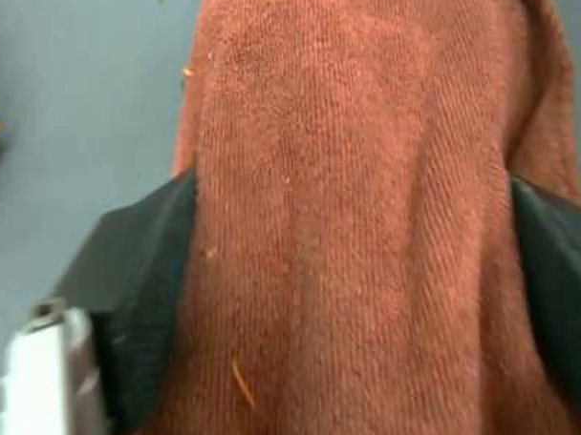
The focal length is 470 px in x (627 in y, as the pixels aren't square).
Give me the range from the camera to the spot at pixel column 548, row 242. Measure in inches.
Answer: Approx. 3.7 inches
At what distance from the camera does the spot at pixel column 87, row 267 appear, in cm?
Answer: Approx. 8.6 centimetres
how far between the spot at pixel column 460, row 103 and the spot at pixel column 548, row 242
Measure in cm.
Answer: Approx. 4.0 centimetres
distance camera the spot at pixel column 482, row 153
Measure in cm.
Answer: Approx. 11.6 centimetres
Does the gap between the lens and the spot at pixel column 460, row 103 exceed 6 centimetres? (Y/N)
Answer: Y
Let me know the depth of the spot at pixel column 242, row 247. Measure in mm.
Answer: Approx. 105 millimetres
